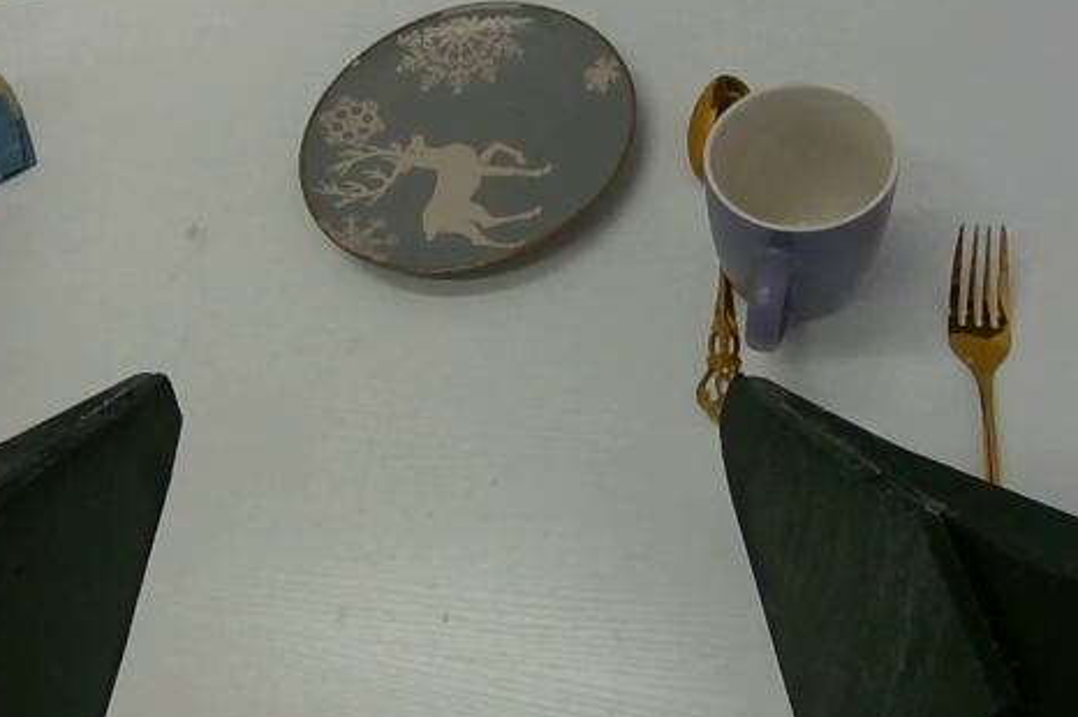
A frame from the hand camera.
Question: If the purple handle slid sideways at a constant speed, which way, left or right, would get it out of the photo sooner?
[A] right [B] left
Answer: [A] right

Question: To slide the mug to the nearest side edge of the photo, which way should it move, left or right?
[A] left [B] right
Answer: [B] right

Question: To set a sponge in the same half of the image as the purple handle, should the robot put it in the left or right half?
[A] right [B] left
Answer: [A] right

